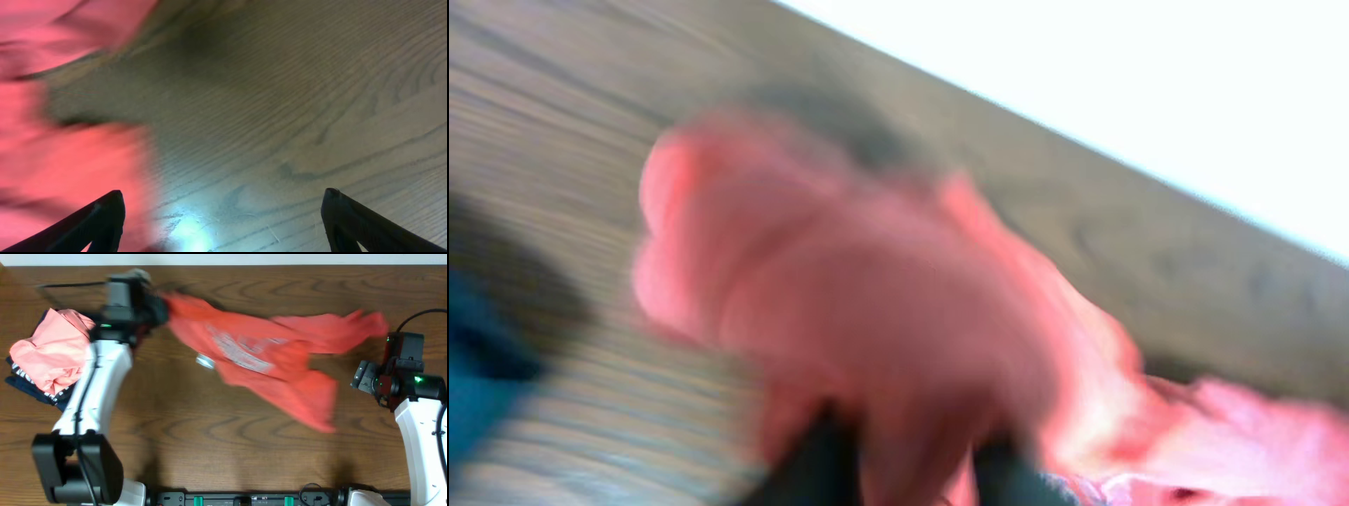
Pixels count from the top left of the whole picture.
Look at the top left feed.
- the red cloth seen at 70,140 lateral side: left
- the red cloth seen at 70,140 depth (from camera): 23.6 cm
